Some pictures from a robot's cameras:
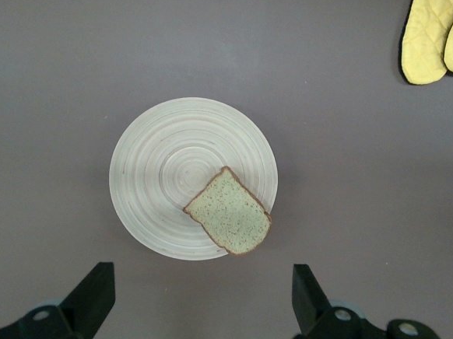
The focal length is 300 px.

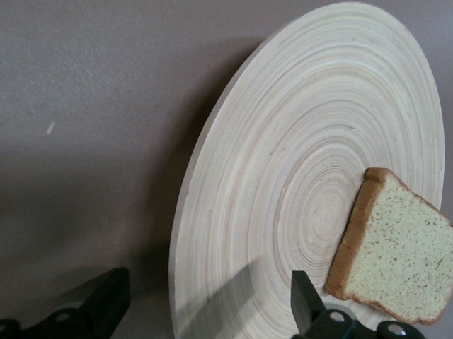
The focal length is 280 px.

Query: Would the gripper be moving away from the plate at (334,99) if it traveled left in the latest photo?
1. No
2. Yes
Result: 2
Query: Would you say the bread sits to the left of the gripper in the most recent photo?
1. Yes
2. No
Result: 2
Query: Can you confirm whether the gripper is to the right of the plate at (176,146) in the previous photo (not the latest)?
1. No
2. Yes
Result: 2
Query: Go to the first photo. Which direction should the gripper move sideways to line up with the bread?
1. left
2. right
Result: 2
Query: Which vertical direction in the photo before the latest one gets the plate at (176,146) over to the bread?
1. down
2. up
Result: 1
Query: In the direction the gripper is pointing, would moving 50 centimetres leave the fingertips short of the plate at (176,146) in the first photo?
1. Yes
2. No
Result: 2
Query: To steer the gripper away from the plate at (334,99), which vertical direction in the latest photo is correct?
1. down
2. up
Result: 1
